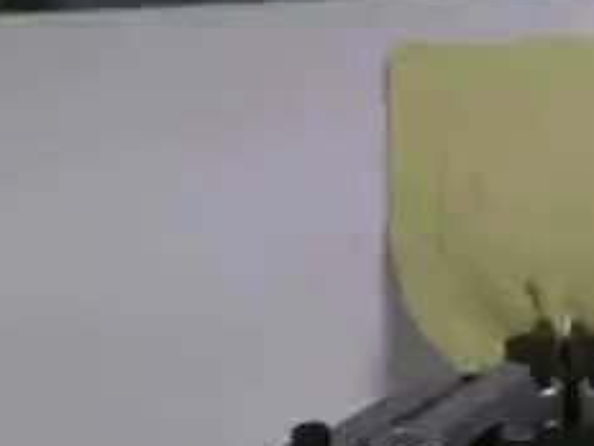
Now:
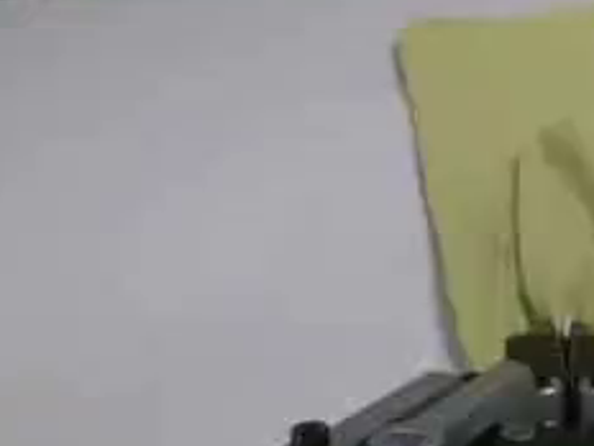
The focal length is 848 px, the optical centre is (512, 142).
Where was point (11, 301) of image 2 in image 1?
[79, 249]
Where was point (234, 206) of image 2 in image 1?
[243, 192]
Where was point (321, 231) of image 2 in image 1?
[305, 214]
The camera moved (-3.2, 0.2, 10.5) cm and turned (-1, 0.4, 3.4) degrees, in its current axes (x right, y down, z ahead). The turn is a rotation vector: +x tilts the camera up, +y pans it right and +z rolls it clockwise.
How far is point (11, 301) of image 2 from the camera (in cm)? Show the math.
Same point in image 1: (79, 249)
Lens distortion: small
With the camera's turn undone = (79, 249) rotated by (1, -0.4, -3.4) degrees = (79, 260)
Disparity in x = 79 - 11 = 68 px
Pixels from centre = 79 - 512 = -433 px
Depth = (focal length · move right - pixels from centre · move ahead) / disparity = (848 · (-3.2) - (-433) · 10.5) / 68 = (-2713.6 - (-4546.5)) / 68 = 1832.9 / 68 = 27.0 cm
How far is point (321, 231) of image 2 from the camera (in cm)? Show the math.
Same point in image 1: (305, 214)
Lens distortion: small
With the camera's turn undone = (305, 214) rotated by (1, -0.4, -3.4) degrees = (303, 212)
Disparity in y = 212 - 231 = -19 px
Pixels from centre = 212 - 142 = 70 px
Depth = (focal length · move down - pixels from centre · move ahead) / disparity = (848 · 0.2 - 70 · 10.5) / (-19) = (169.6 - 735) / (-19) = -565.4 / (-19) = 29.8 cm
